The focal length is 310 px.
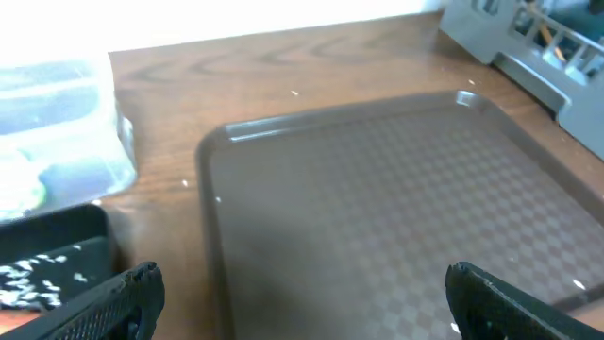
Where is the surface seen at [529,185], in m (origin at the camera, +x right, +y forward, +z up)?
(0.262, 0.352, -0.017)

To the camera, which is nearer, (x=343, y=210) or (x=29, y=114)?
(x=343, y=210)

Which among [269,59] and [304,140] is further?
[269,59]

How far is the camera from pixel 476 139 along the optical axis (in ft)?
1.313

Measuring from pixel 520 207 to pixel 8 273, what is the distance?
0.492 metres

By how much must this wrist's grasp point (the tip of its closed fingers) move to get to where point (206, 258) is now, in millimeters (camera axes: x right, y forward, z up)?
(-88, 182, -46)

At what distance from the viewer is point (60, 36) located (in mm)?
479

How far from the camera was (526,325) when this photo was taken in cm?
6.1

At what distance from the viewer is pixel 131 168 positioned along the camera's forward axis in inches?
12.65

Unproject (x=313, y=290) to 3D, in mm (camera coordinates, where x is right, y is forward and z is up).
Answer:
(8, 261, -102)

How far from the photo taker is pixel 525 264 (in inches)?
11.25

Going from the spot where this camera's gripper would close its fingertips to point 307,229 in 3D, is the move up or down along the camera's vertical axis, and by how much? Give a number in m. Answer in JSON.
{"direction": "down", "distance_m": 0.024}

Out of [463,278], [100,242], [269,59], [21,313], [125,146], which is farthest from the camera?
[269,59]

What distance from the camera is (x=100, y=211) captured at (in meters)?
0.260

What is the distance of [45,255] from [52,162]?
0.269 ft

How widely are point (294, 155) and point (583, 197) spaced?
327mm

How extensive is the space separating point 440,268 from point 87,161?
34.2 cm

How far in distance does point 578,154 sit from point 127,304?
51.6 centimetres

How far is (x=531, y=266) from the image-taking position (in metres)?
0.285

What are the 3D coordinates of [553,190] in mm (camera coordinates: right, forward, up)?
(286, 348, -22)

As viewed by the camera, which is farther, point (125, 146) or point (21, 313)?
point (125, 146)

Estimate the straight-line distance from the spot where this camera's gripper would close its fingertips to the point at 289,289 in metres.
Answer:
0.179

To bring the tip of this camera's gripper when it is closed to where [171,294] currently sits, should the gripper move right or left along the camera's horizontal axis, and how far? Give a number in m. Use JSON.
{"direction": "left", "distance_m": 0.110}

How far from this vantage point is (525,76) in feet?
1.536

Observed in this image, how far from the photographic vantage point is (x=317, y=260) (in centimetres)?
28.0

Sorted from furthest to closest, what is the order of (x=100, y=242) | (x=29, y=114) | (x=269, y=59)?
1. (x=269, y=59)
2. (x=29, y=114)
3. (x=100, y=242)

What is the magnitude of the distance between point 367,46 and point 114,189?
1.527 ft
